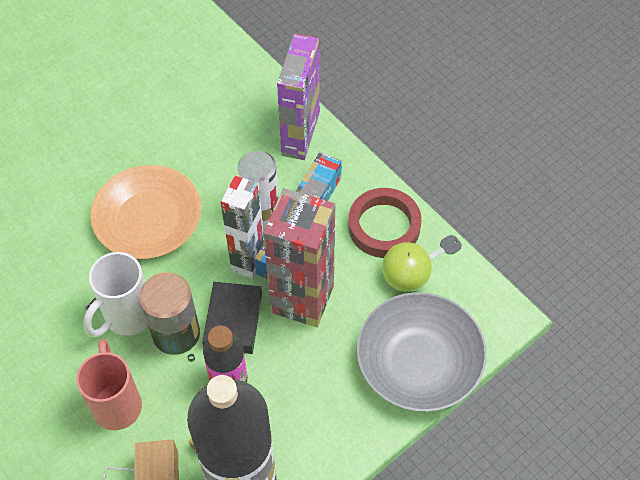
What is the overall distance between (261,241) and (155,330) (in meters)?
0.20

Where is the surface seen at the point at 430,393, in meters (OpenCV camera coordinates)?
(0.147, 0.204, 1.369)

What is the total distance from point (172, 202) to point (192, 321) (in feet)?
0.79

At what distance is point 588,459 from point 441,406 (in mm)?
1069

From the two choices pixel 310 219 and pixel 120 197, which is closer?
pixel 310 219

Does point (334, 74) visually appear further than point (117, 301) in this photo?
Yes

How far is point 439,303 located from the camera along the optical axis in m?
1.41

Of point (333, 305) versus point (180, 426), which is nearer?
point (180, 426)

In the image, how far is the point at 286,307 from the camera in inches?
55.24

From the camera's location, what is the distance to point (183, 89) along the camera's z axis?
1.64 meters

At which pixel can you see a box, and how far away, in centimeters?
[235,311], 141.0 centimeters

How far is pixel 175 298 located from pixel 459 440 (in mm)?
1157

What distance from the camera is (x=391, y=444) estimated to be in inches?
52.75

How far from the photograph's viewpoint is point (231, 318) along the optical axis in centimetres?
140.5

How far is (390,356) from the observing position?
1.40 meters

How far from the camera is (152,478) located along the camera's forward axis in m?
1.27

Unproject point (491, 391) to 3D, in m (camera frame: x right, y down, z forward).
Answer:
(0.391, 0.346, 2.348)

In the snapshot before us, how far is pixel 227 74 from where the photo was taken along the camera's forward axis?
165.3 cm

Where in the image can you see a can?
[170,313]
